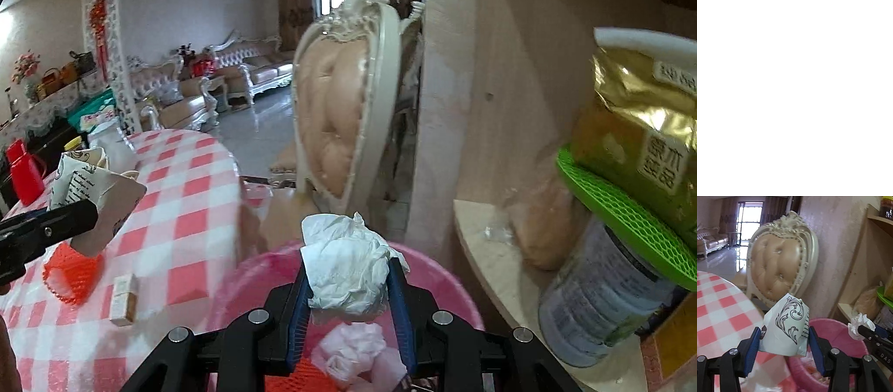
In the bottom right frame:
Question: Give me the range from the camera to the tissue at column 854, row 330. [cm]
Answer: Roughly 20.8 centimetres from the viewpoint.

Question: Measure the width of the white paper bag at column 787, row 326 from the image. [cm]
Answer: About 4.8 centimetres across.

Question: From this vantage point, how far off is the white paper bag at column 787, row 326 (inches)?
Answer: About 4.1 inches from the camera.

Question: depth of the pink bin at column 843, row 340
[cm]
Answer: It's about 36.7 centimetres away.

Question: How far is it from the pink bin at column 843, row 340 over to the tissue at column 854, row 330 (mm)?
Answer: The distance is about 189 millimetres.

